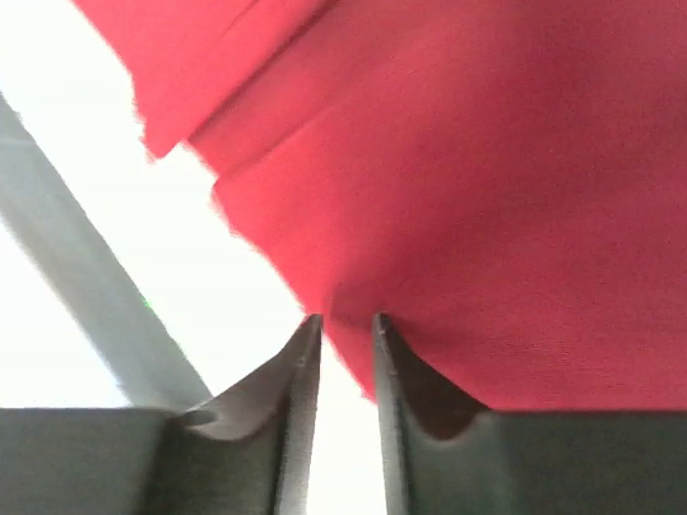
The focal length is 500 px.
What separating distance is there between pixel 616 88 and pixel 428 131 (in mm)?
36

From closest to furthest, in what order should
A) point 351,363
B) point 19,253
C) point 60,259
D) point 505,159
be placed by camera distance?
point 505,159
point 351,363
point 60,259
point 19,253

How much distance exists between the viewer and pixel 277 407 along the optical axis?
0.08 m

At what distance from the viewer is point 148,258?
8.60 inches

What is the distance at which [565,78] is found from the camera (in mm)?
88

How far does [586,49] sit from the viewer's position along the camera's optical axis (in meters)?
0.08

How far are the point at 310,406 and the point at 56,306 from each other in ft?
0.83

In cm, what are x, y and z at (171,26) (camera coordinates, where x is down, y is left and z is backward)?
(-5.6, 4.1, -12.0)

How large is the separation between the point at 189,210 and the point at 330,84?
3.53 inches

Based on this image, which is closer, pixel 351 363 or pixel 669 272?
pixel 669 272

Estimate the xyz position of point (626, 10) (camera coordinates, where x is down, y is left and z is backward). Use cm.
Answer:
(-3.9, -4.5, -7.8)

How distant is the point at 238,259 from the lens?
18.2cm

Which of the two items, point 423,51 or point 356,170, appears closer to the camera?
point 423,51

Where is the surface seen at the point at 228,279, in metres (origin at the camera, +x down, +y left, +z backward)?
(0.009, 0.044, -0.193)

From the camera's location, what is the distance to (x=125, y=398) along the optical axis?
343 mm

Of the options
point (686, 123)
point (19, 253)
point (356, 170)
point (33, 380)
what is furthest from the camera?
point (33, 380)

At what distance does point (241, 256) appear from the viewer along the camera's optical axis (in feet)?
0.59

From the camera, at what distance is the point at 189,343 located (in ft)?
0.80

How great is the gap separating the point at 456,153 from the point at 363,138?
22 mm

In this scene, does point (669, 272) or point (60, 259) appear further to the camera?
point (60, 259)

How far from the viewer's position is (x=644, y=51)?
79mm

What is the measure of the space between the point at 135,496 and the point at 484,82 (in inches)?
3.49
